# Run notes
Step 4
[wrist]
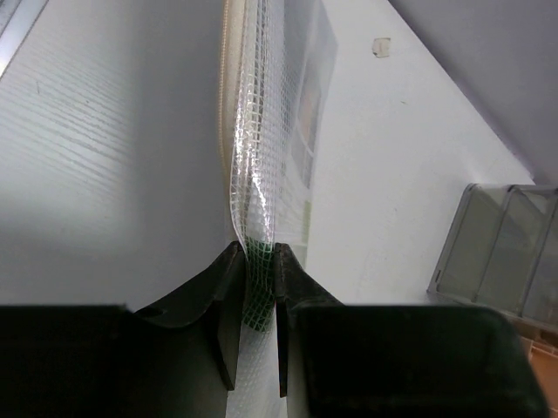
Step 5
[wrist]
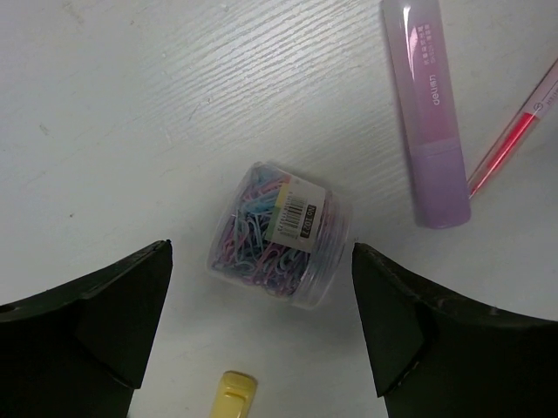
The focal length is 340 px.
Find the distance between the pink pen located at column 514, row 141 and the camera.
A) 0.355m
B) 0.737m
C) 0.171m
C
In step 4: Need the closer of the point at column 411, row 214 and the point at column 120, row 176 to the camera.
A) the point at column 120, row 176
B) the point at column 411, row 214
A
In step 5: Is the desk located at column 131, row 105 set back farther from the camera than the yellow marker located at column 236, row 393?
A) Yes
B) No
B
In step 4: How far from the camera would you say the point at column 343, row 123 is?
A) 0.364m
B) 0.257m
A
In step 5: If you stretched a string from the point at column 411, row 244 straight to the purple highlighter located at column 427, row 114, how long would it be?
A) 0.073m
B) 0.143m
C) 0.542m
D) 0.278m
A
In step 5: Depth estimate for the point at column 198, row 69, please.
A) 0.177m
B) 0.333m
A
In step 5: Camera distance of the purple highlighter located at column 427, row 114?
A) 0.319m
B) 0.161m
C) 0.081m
B
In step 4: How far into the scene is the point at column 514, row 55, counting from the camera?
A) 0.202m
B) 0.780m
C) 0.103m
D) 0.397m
D
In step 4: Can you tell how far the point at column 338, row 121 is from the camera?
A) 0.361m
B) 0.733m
A
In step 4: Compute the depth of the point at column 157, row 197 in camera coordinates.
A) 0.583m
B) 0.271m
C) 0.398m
B
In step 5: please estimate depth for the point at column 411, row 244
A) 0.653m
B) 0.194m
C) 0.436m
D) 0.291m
B
